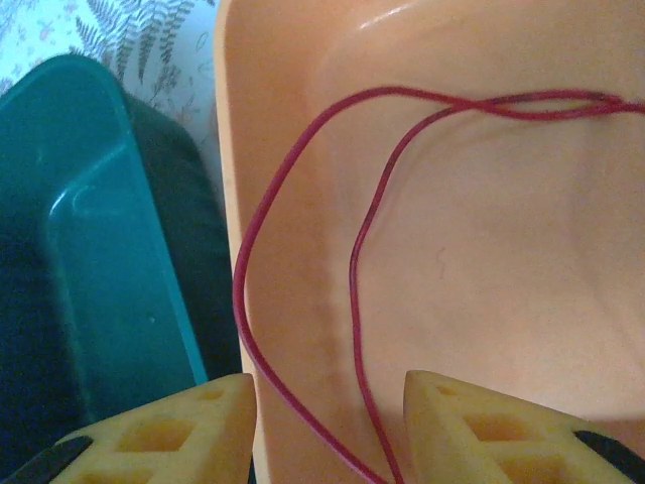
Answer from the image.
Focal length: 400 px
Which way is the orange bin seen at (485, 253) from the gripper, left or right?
right
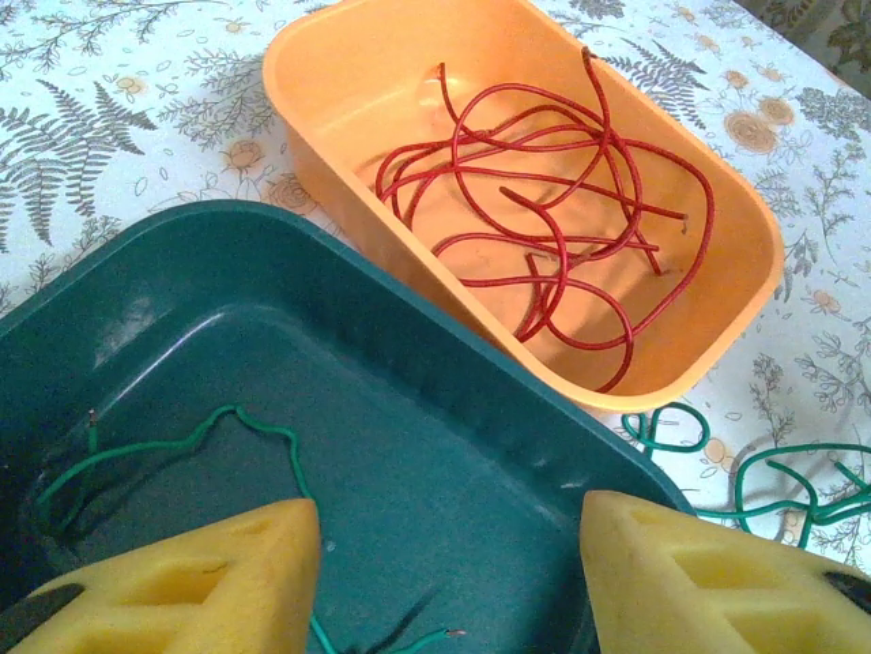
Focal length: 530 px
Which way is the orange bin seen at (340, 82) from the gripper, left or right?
left
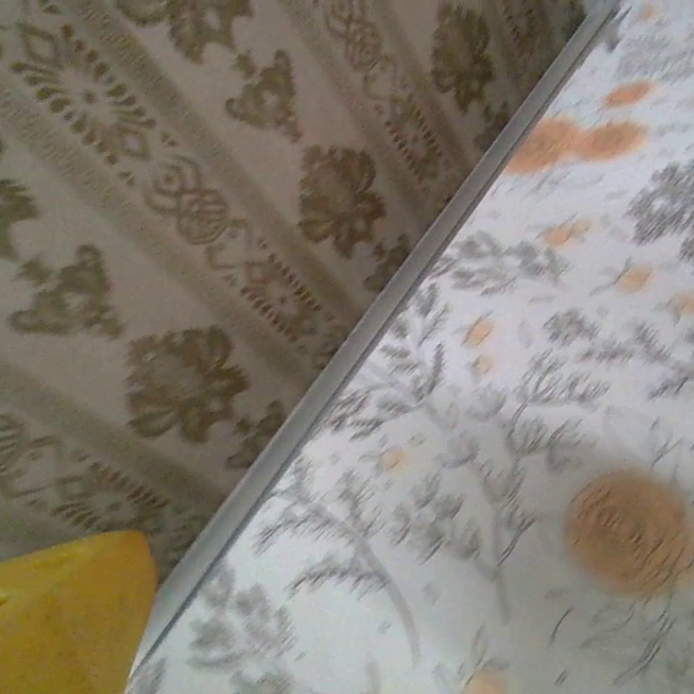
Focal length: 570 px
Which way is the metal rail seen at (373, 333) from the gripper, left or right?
left
